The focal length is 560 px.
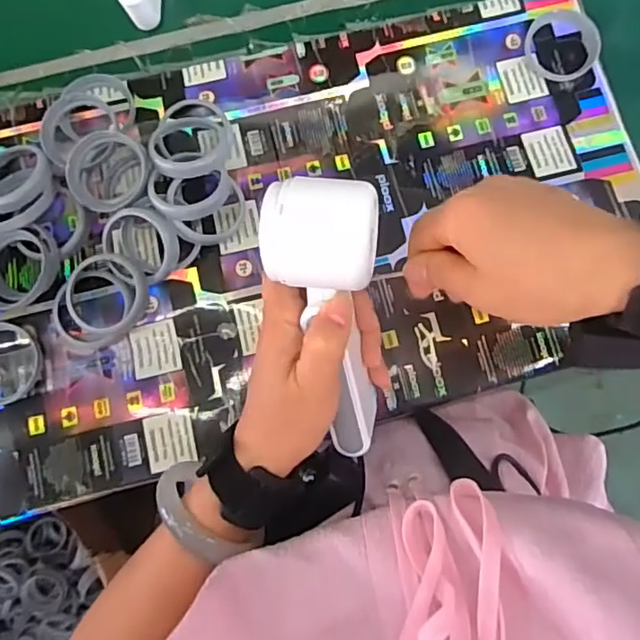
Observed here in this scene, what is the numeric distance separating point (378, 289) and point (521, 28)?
0.831ft

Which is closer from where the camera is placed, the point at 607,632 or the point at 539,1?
the point at 607,632

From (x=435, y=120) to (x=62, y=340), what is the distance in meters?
0.34

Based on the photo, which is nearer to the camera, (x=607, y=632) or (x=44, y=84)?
(x=607, y=632)

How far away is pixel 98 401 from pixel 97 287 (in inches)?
3.35

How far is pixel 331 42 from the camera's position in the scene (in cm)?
45.2

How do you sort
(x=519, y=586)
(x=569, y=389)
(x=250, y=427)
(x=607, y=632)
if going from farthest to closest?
1. (x=569, y=389)
2. (x=250, y=427)
3. (x=519, y=586)
4. (x=607, y=632)

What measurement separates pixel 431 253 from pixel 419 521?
0.14 m

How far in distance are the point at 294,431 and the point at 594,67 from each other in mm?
384

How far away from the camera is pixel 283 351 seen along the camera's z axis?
303 millimetres

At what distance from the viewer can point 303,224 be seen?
27.4 centimetres

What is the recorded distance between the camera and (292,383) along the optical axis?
298 millimetres

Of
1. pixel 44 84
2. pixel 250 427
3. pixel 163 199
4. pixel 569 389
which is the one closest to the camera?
pixel 250 427

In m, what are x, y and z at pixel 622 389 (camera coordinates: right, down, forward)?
(0.573, 0.127, 1.056)

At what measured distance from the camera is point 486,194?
258 mm

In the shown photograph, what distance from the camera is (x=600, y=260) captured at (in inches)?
9.00

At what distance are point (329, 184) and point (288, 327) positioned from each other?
0.265 feet

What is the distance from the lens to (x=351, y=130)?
1.472 ft

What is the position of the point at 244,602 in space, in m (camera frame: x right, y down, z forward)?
(-0.036, 0.136, 0.292)

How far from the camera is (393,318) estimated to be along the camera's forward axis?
16.77 inches

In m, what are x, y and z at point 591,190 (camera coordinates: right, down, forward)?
(0.216, -0.105, 0.428)

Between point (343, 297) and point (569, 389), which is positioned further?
point (569, 389)

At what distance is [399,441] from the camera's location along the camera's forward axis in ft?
1.48
